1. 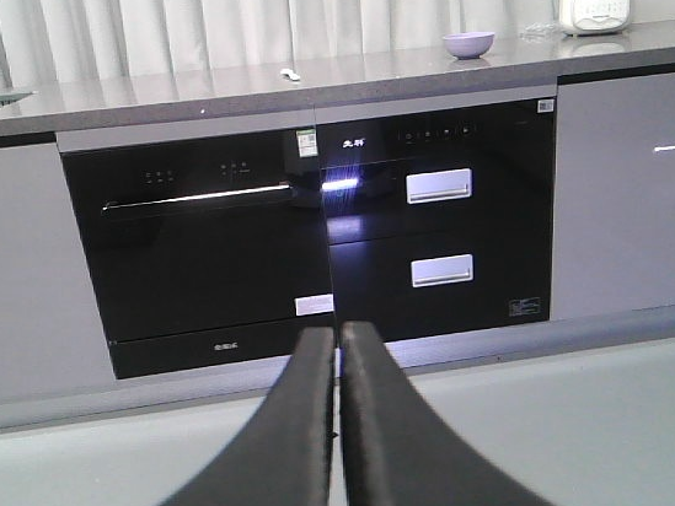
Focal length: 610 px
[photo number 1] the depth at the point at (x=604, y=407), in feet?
Looks like 5.0 feet.
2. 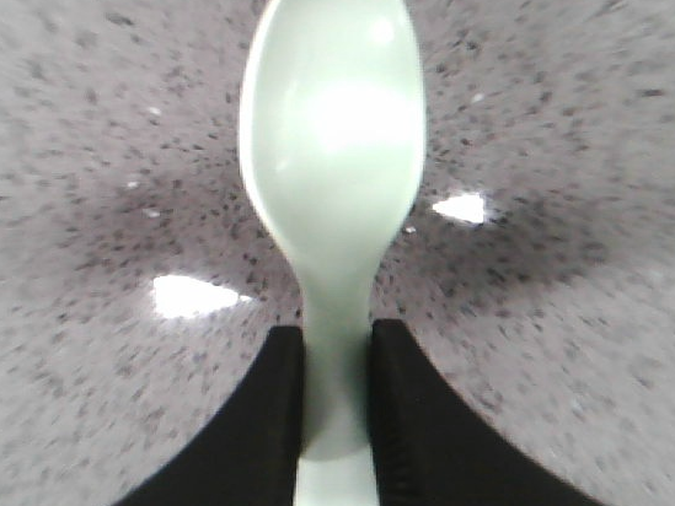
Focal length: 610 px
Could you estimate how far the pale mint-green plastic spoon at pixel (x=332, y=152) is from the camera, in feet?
Somewhere near 0.4 feet.
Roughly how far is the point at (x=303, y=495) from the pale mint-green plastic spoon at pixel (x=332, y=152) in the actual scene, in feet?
I'd say 0.2 feet.
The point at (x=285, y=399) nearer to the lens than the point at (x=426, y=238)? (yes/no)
yes
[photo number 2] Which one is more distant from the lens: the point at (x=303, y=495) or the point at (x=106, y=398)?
The more distant is the point at (x=106, y=398).
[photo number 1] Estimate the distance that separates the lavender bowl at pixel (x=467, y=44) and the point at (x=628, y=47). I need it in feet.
1.3 feet
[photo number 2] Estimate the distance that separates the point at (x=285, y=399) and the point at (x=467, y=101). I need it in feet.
About 0.3 feet apart.
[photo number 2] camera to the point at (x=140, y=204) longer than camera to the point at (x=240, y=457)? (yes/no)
yes
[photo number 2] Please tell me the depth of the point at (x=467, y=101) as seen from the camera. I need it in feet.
0.5 feet.
